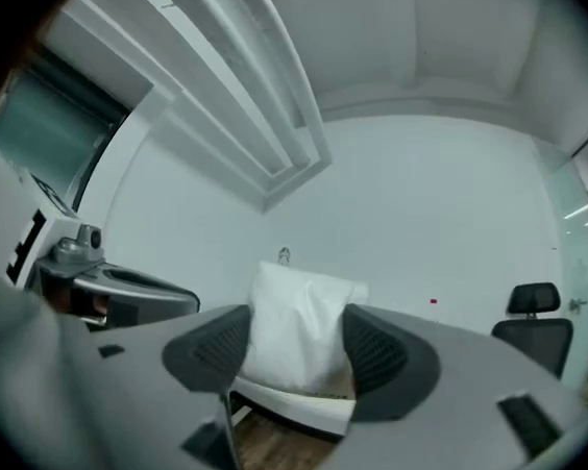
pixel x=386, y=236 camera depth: 83.4 cm
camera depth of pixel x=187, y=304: 11.6 cm
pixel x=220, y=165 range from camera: 86.6 cm
